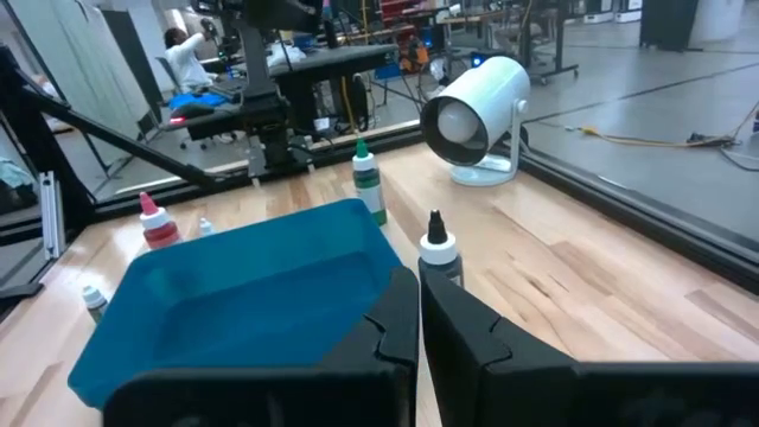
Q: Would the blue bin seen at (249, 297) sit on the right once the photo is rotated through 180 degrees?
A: yes
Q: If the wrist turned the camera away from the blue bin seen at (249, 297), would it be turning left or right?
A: right
